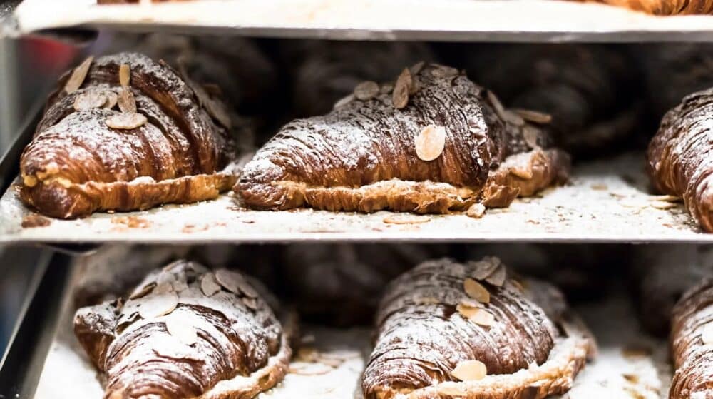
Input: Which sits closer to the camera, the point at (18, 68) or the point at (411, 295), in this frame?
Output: the point at (411, 295)
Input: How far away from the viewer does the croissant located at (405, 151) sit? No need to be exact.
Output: 0.63 meters
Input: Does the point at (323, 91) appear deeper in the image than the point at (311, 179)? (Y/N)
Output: Y
